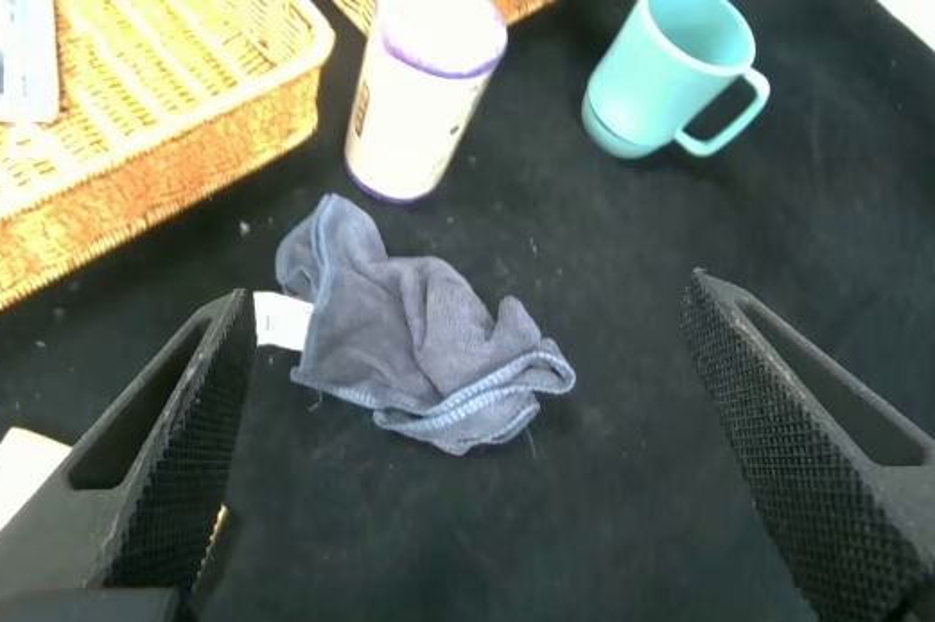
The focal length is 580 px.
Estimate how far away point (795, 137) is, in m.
0.487
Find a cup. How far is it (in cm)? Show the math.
Pixel: (666, 79)
Edge pixels: (591, 78), (765, 78)
Size in the image = 765 - 591 = 174 px
Physical size ~ 10.5 cm
Distance from the camera = focal length * physical size / size in the image = 580 * 10.5 / 174 = 35.0 cm
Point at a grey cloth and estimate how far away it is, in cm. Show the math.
Pixel: (410, 352)
Edge pixels: (277, 264), (534, 415)
Size in the image = sqrt((534 - 277)**2 + (415 - 264)**2) = 298 px
Physical size ~ 15.3 cm
Distance from the camera = focal length * physical size / size in the image = 580 * 15.3 / 298 = 29.8 cm
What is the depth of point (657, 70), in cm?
34.9
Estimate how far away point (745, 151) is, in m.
0.463
